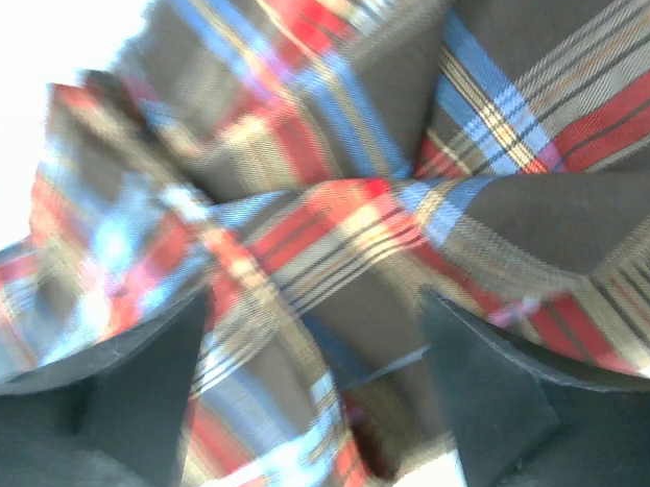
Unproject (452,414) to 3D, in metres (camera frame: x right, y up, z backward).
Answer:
(0.038, -0.051, -0.122)

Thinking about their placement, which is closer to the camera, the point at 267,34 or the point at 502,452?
the point at 502,452

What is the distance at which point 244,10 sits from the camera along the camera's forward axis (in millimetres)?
179

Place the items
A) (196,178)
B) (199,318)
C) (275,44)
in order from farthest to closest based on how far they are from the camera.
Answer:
(196,178) → (275,44) → (199,318)

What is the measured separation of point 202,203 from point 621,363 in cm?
17.9

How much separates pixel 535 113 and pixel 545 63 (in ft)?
0.057

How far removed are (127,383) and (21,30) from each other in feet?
0.961

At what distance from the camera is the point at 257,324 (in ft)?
0.633

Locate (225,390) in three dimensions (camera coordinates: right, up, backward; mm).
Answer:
(-50, -74, -206)

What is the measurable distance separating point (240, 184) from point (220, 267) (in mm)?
41

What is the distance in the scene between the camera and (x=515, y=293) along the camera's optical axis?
0.148 meters

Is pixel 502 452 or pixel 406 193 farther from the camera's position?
pixel 406 193

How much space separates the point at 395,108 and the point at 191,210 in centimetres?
10.5

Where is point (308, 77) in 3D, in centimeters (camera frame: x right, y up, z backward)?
(-0.7, 6.9, -16.9)

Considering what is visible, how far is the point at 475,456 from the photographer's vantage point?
105 mm

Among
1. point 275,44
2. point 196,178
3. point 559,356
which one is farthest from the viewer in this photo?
point 196,178

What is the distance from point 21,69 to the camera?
0.900 feet

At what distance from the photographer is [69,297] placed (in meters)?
0.251

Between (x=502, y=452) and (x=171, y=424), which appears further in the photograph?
(x=171, y=424)

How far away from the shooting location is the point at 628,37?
13.5 centimetres

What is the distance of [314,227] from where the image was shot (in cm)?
17.5

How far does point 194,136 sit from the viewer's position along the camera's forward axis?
0.194 metres

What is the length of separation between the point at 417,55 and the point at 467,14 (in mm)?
23
